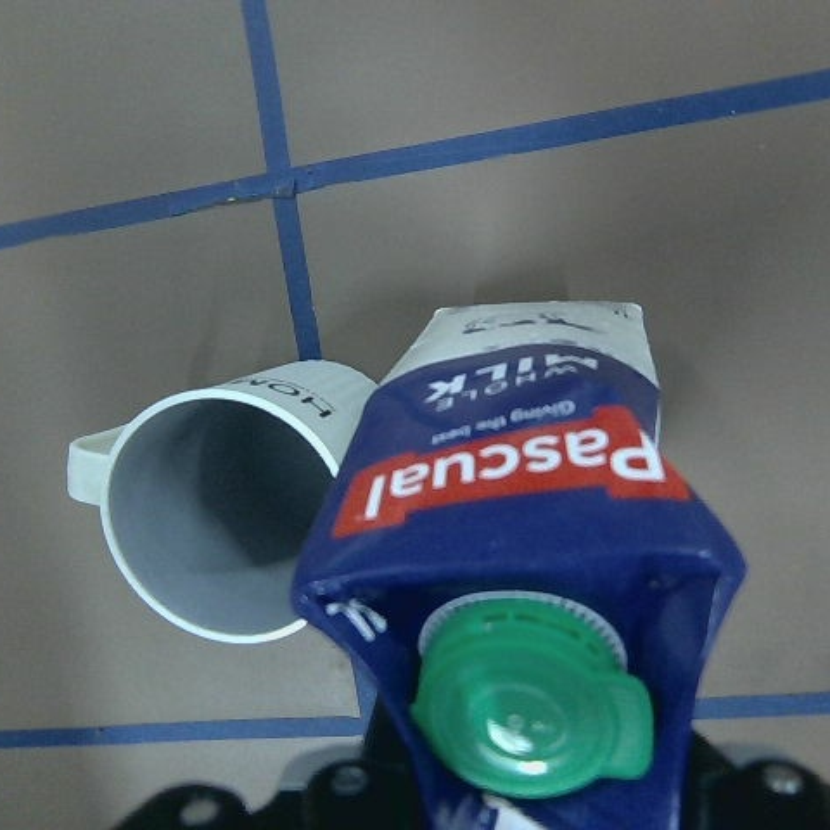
Lateral offset, tool tip to the cup at (210, 485)?
104 millimetres to the left
The cup at (210, 485): how far above or below the gripper axis, as the wrist camera sees it?
14 millimetres up
From the fingertips, how far forward (along the gripper axis) is the cup at (210, 485)?
150 millimetres
